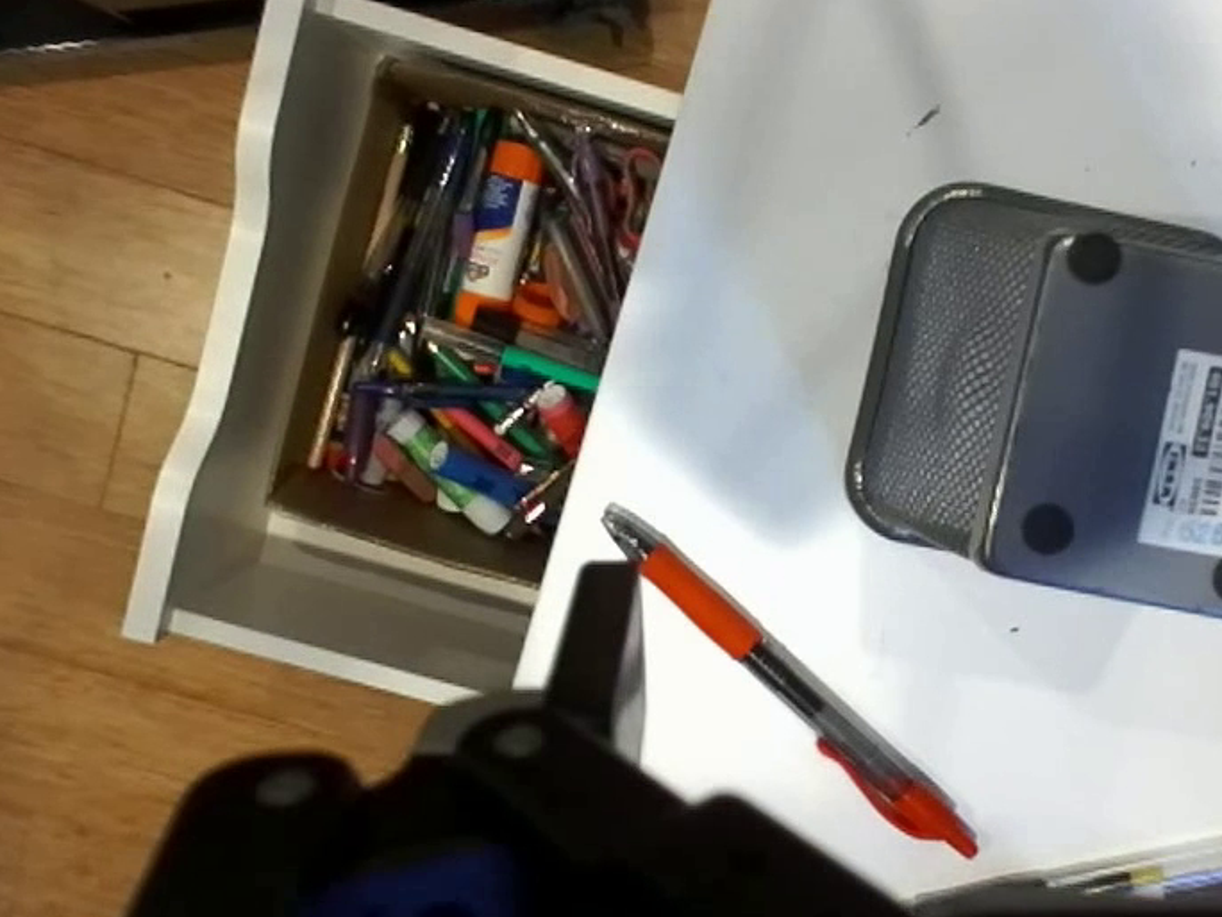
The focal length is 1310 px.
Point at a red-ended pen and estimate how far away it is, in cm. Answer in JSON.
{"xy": [904, 794], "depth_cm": 37.2}
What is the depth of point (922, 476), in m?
0.34
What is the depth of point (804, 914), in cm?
8.7
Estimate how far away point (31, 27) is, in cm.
93.4
